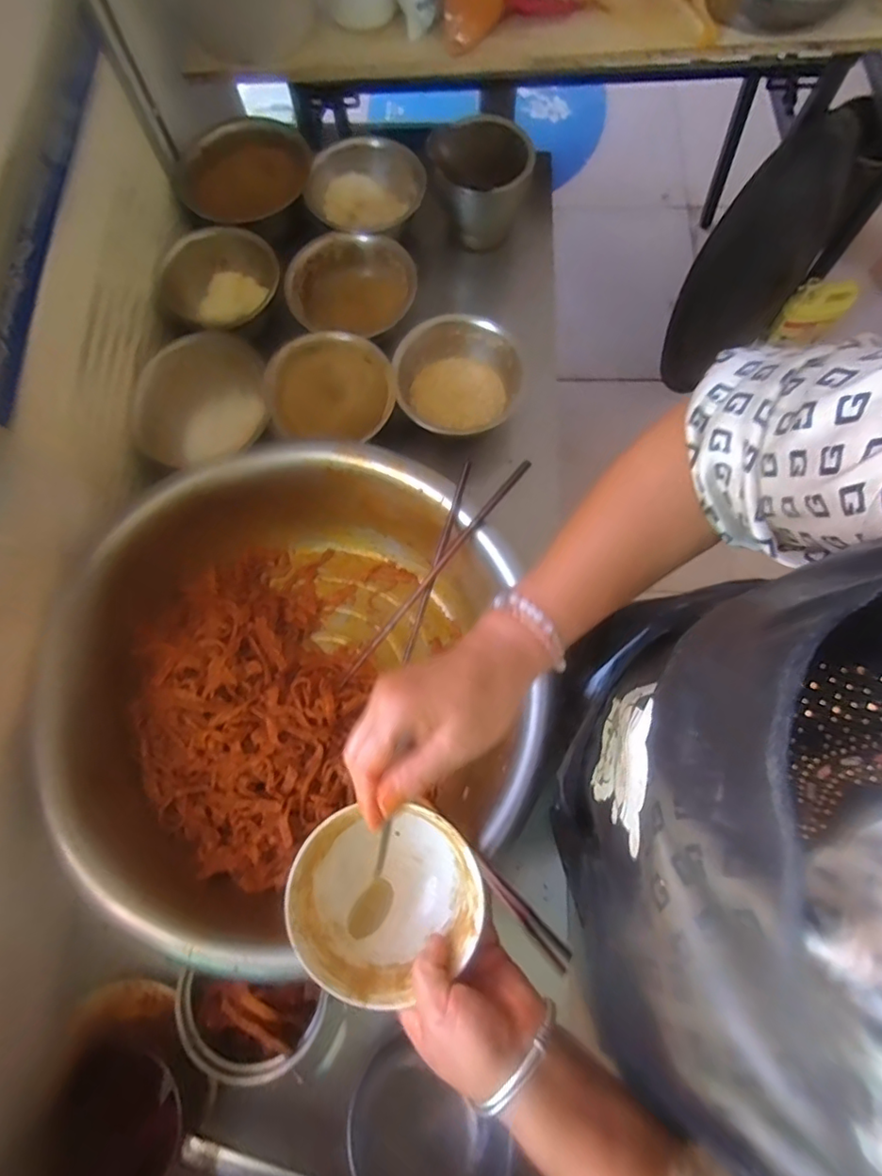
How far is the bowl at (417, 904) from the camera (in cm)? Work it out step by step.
Opposite edges: (404, 807), (403, 1010)
Real size ≈ 14.7 cm
Size in pixels = √((404 − 403)² + (1010 − 807)²) = 203 px
Focal length ≈ 560 px
Distance from the camera = focal length × real size / size in pixels = 560 × 14.7 / 203 = 40.6 cm
